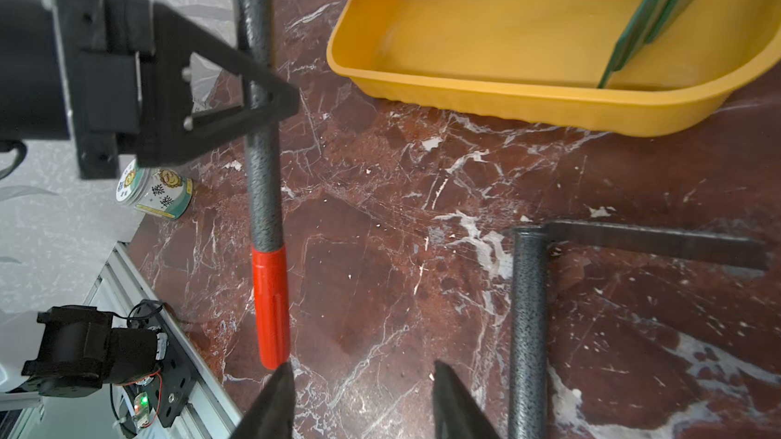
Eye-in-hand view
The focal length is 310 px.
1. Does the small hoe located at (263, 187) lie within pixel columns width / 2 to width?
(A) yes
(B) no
B
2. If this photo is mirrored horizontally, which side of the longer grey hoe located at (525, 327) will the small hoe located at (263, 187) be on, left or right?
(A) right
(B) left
A
